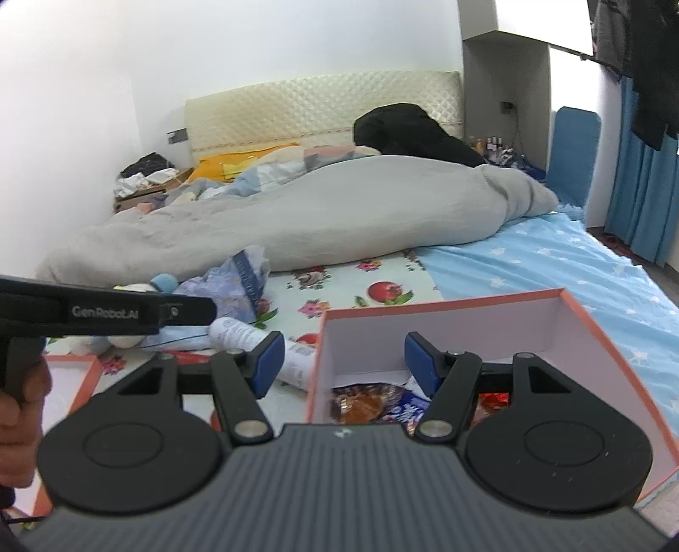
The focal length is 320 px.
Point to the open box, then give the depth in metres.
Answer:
[446,336], 0.391 metres

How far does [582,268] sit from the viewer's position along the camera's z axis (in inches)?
22.75

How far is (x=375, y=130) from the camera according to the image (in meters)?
1.185

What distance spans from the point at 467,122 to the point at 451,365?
2.122 meters

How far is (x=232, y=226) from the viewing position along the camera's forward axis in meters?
0.751

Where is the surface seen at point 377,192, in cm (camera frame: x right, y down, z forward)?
(8.4, -17.9, 80.0)

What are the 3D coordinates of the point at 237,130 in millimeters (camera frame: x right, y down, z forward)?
(-684, -827, 1783)

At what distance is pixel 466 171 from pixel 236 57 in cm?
170.3

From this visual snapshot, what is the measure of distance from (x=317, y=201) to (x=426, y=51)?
1571 millimetres

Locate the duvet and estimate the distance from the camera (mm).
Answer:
(297, 221), 723 mm

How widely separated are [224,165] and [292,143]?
46.0 cm

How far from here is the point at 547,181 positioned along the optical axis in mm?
1569

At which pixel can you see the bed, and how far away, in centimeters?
(552, 263), 61.1 centimeters

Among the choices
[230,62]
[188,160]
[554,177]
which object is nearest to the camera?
[554,177]

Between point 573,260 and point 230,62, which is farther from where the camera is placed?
point 230,62

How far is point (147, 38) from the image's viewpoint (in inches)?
58.06

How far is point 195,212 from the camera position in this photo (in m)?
0.867

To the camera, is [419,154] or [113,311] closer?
[113,311]

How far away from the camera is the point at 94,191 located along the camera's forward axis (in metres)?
1.374

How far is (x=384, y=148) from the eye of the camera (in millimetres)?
1182

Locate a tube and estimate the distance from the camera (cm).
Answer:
[238, 336], 43.8 cm
